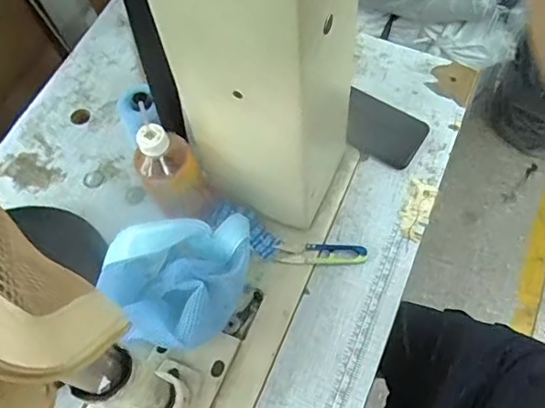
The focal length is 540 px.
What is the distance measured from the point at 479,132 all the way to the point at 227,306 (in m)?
1.282

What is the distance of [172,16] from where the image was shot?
44.3 centimetres

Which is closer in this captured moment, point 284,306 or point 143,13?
point 143,13

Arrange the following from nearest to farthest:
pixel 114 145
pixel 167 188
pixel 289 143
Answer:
pixel 289 143, pixel 167 188, pixel 114 145

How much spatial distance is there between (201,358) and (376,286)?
0.233 meters

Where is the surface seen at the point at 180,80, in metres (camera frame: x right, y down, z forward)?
(-0.089, -0.121, 0.527)

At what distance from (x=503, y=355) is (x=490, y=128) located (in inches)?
45.05

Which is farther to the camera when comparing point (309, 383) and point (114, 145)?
point (114, 145)

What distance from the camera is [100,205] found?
0.754 meters

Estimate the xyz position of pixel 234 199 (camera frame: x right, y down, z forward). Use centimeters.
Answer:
(-5.0, -0.5, 71.9)

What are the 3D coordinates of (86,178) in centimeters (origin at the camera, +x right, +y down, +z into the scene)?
(-26.2, -3.6, 77.3)

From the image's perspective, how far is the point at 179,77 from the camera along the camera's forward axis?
0.527m

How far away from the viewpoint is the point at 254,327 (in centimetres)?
65.1

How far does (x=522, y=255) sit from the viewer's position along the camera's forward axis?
1.453 meters

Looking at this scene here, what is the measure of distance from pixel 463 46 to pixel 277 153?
37.52 inches

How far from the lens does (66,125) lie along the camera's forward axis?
0.812 metres

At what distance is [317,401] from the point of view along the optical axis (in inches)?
24.36

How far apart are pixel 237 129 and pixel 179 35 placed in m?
0.125

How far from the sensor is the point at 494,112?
1.643 m

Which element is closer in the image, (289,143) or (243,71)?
(243,71)

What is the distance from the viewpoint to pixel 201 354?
2.071 ft

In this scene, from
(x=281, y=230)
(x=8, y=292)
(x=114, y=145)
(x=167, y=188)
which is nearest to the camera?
(x=8, y=292)

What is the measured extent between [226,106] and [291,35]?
0.438 feet
